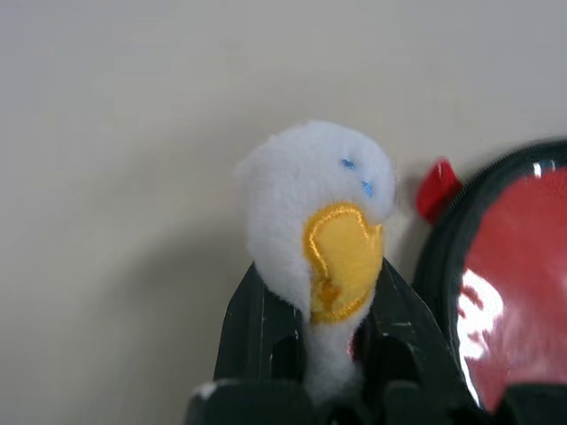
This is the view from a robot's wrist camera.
Q: What's the z-distance of the small white plush charm from the camera? Not visible? Then just say "absent".
A: 6.6 cm
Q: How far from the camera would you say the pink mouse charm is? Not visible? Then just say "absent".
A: absent
